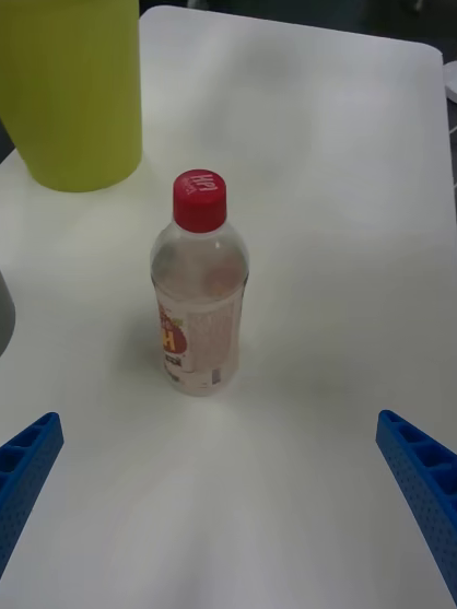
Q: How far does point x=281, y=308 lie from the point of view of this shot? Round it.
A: Around 18 inches.
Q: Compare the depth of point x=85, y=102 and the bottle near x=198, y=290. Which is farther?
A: Point x=85, y=102.
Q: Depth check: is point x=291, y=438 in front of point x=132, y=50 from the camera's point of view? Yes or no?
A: Yes.
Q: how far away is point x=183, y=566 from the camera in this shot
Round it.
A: Around 12 inches.
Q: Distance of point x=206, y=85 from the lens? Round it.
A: Around 28 inches.
